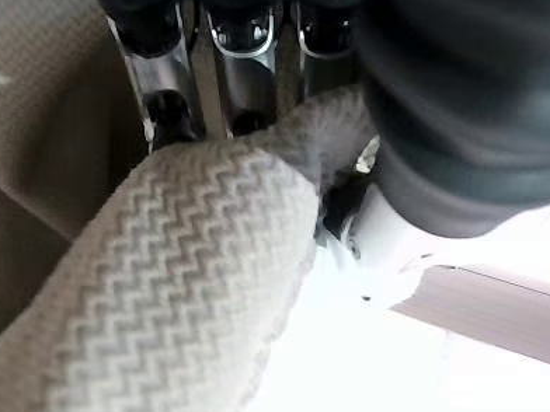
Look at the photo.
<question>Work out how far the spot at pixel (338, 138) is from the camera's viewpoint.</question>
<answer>~11.4cm.</answer>
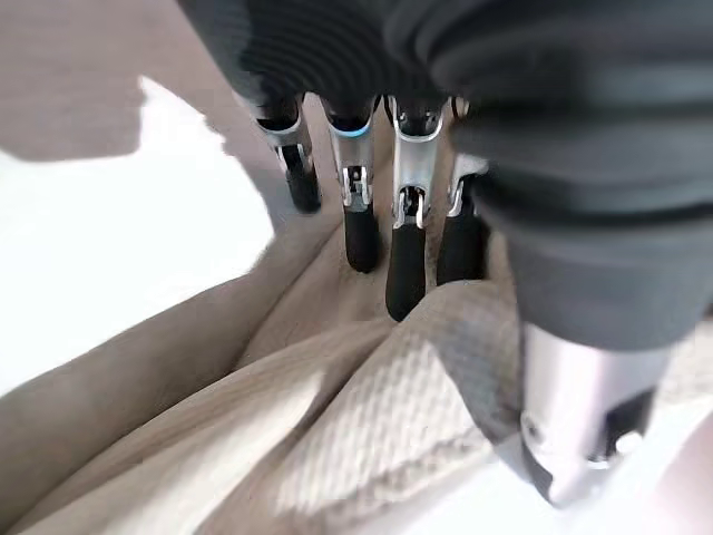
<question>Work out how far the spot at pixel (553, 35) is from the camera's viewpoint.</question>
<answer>~4.5cm.</answer>
